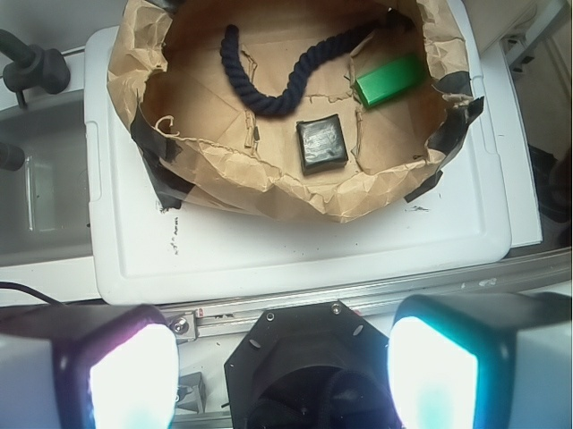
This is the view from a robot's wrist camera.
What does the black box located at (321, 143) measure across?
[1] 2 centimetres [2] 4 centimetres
2

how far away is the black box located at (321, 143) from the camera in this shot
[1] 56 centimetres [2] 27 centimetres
2

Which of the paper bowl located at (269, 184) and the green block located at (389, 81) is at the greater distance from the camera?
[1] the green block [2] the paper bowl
1

